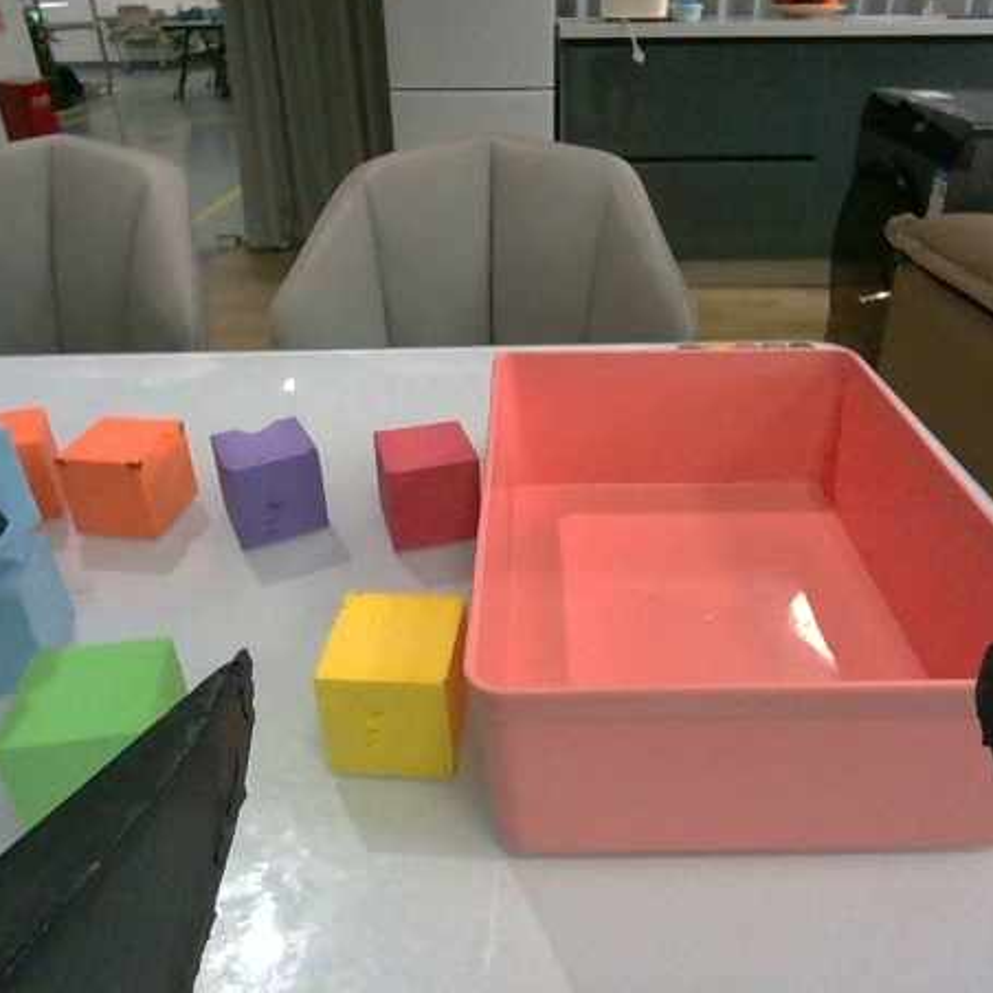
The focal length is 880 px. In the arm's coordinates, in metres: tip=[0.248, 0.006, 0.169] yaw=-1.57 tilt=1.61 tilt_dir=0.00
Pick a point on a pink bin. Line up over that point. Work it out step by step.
Pink bin: at (728, 774)
Where the gripper would land: below the image
Offset right in the image ≈ 0.073 m
Offset up in the image ≈ 0.172 m
Image right, in the arm's axes = (cos(yaw), sin(yaw)) = (cos(-1.57), sin(-1.57)) = (0.001, -1.000)
Image up, in the arm's axes = (-sin(yaw), cos(yaw)) = (1.000, 0.001)
Move = offset right × image right + offset up × image up = 0.073 × (0.001, -1.000) + 0.172 × (1.000, 0.001) = (0.172, -0.073) m
Target = tip + move = (0.248, 0.006) + (0.172, -0.073) = (0.420, -0.067) m
Distance to move = √(0.172² + (-0.073)²) = 0.187 m
Lined up before the move (within 0.02 m)? 0.187 ≥ 0.02, so no
